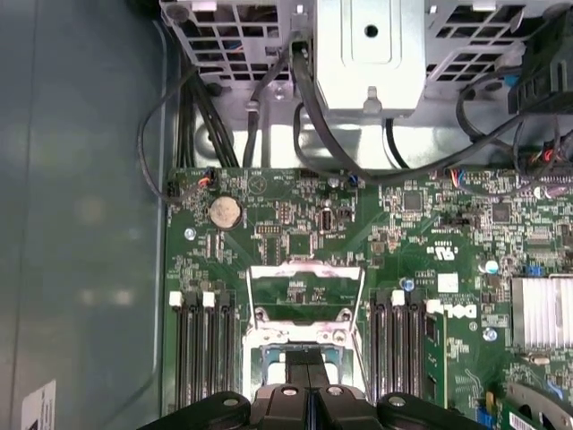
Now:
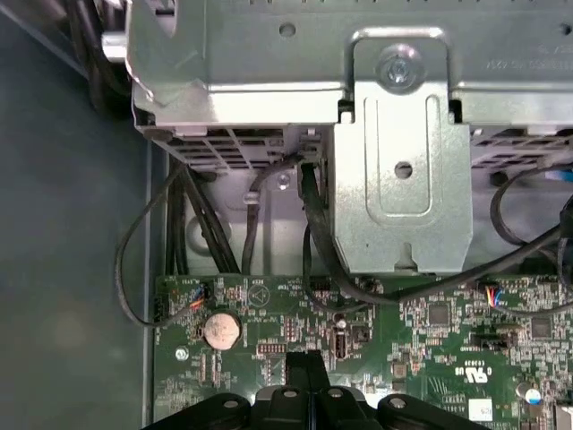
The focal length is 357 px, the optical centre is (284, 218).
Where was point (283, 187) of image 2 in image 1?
[279, 97]
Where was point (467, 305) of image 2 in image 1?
[437, 194]
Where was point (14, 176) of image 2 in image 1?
[70, 16]
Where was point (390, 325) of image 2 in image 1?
[371, 210]
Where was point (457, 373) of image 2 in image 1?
[428, 251]
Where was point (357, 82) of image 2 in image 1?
out of view
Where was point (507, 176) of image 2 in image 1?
[474, 91]
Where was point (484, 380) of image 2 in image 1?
[451, 257]
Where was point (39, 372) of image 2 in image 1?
[84, 178]
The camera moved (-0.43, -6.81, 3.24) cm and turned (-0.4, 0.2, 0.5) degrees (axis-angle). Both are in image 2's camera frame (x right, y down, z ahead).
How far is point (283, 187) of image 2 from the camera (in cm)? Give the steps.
In image 1: (279, 97)
Lens distortion: small
Corrected for the turn = (279, 97) rotated by (0.4, -0.2, -0.5) degrees = (277, 94)
Disparity in y = 94 - 187 = -93 px
Pixels from centre = 94 - 218 = -124 px
Depth = (focal length × move down - pixels from centre × move ahead) / disparity = (357 × (-6.81) - (-124) × 3.24) / (-93) = (-2431.17 - (-401.76)) / (-93) = -2029.41 / (-93) = 21.8 cm
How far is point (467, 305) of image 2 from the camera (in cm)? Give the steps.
In image 1: (437, 194)
Lens distortion: small
Corrected for the turn = (437, 194) rotated by (0.4, -0.2, -0.5) degrees = (435, 190)
Disparity in y = 190 - 305 = -115 px
Pixels from centre = 190 - 218 = -28 px
Depth = (focal length × move down - pixels from centre × move ahead) / disparity = (357 × (-6.81) - (-28) × 3.24) / (-115) = (-2431.17 - (-90.72)) / (-115) = -2340.45 / (-115) = 20.4 cm
